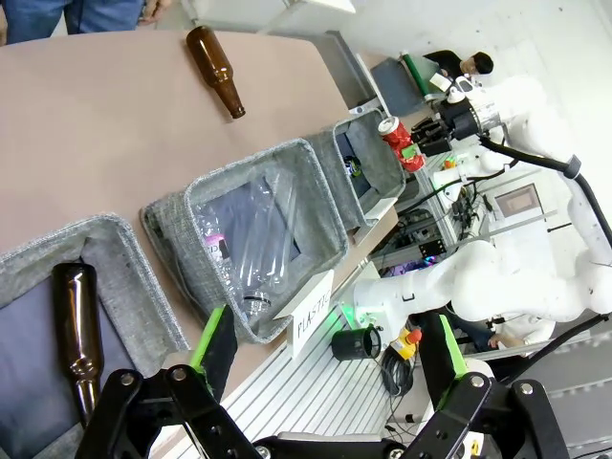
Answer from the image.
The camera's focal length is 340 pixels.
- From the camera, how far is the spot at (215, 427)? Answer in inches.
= 2.9
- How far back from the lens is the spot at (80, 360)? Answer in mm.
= 278
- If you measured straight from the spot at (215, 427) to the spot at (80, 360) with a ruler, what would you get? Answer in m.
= 0.300
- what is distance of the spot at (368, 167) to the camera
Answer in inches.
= 33.7
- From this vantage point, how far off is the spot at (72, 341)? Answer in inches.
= 10.9
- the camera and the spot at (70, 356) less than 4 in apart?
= No
